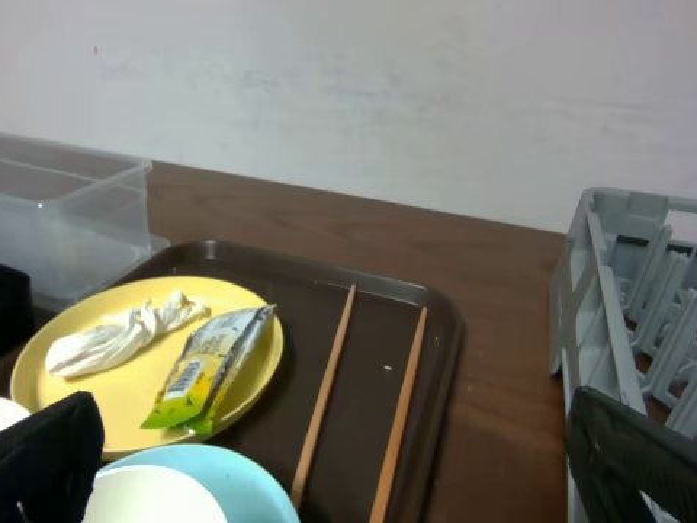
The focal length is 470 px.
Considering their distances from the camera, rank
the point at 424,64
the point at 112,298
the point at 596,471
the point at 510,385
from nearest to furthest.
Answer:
the point at 596,471 < the point at 510,385 < the point at 112,298 < the point at 424,64

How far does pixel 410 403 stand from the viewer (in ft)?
1.07

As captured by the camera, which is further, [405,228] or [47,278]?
[405,228]

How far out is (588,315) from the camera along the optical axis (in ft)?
1.05

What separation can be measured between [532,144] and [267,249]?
1.060 feet

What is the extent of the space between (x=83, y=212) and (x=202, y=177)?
32.8 centimetres

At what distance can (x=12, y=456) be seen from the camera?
0.07 metres

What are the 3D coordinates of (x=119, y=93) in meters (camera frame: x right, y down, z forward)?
(-0.359, -0.263, 0.716)

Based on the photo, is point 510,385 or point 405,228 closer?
point 510,385

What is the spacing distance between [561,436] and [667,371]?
0.293 feet

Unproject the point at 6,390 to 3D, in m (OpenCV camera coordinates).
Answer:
(-0.236, 0.089, 0.311)

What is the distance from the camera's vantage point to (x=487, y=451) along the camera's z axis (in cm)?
30.0

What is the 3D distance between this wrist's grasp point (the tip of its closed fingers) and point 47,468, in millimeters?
49

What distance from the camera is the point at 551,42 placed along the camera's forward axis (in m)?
0.50

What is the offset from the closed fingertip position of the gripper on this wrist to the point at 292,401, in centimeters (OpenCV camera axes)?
(-3.3, 6.2, 22.7)

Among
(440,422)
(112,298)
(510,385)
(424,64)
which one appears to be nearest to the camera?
(440,422)

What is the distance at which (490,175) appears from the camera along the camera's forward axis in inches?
22.86

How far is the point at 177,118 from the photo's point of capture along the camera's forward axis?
699 millimetres

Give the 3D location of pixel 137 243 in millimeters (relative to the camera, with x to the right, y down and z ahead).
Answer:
(-212, -18, 461)

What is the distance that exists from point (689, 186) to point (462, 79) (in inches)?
10.47

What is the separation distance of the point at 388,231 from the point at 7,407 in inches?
16.26

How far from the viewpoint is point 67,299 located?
1.296 feet

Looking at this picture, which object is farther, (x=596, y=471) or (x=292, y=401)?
(x=292, y=401)

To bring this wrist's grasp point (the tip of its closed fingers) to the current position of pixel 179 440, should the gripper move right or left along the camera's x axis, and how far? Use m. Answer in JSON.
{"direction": "left", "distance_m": 0.094}

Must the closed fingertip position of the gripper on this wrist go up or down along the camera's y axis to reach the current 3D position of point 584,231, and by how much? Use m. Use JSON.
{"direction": "up", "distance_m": 0.059}

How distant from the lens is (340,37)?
0.57 m

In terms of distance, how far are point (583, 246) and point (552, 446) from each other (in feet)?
0.54
